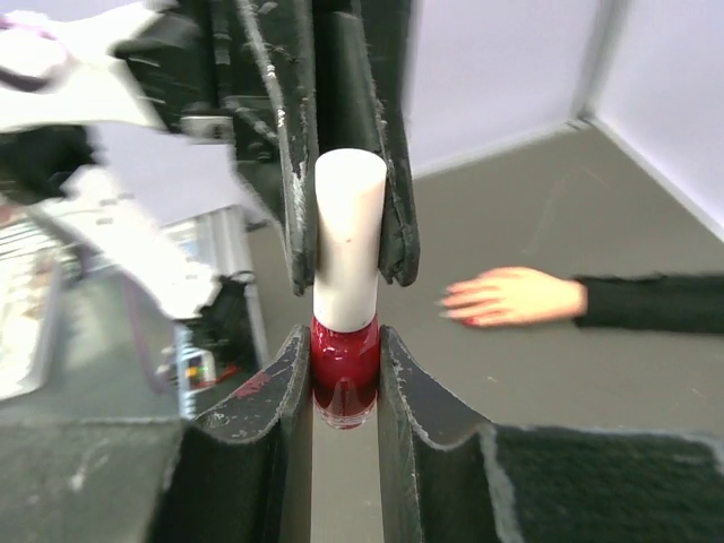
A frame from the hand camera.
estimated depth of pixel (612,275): 655 millimeters
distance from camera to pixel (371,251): 105 millimeters
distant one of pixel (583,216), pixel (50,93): pixel (583,216)
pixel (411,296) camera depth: 682 millimeters
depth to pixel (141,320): 724 millimeters
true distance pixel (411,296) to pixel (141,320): 441 millimeters
